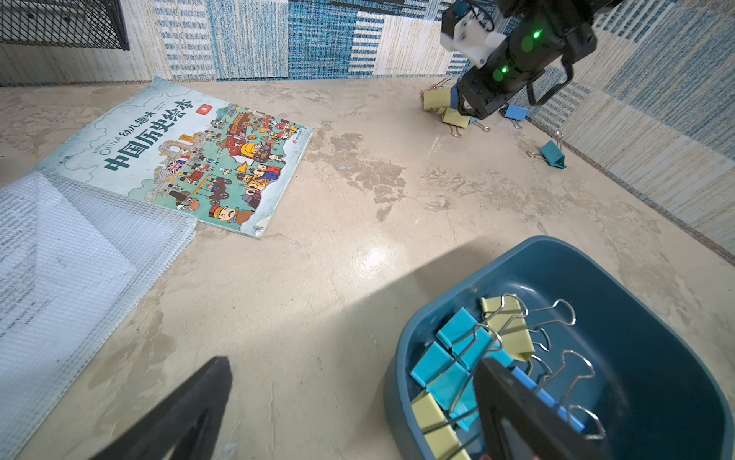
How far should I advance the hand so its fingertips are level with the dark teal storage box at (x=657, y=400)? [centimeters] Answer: 6.4 cm ahead.
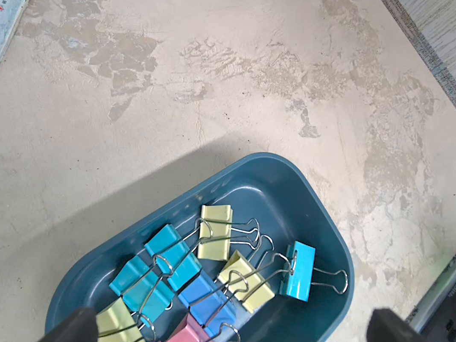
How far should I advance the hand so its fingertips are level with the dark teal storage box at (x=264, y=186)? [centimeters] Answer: 21.8 cm ahead.
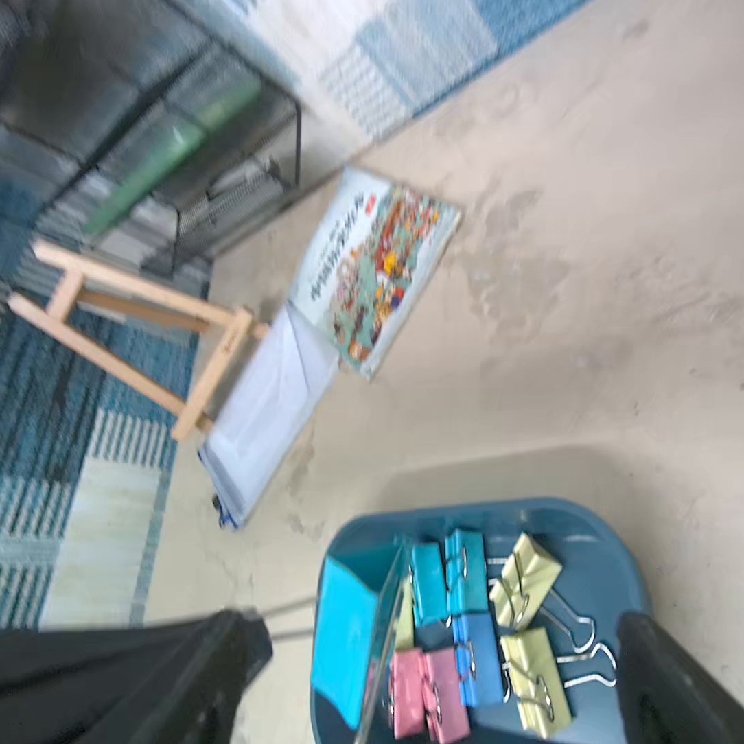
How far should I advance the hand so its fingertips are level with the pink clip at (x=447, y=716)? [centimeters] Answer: 13.0 cm ahead.
